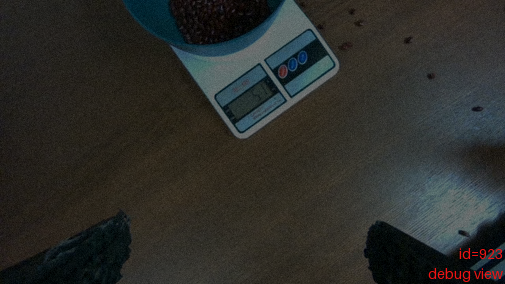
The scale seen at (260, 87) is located 231 mm from the end effector's fingertips.
